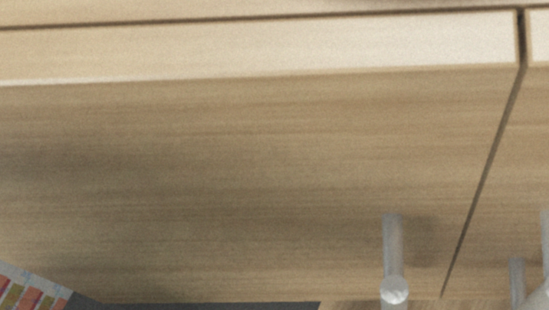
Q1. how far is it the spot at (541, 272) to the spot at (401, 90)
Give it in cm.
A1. 33.7 cm

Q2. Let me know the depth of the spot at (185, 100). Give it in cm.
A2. 26.9 cm

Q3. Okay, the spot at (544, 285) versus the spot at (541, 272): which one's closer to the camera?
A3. the spot at (544, 285)

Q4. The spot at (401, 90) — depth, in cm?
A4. 26.1 cm

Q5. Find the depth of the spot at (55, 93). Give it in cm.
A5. 26.3 cm

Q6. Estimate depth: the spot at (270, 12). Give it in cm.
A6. 25.3 cm

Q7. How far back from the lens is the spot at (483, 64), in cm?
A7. 24.5 cm

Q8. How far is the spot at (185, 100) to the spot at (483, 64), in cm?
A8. 7.4 cm

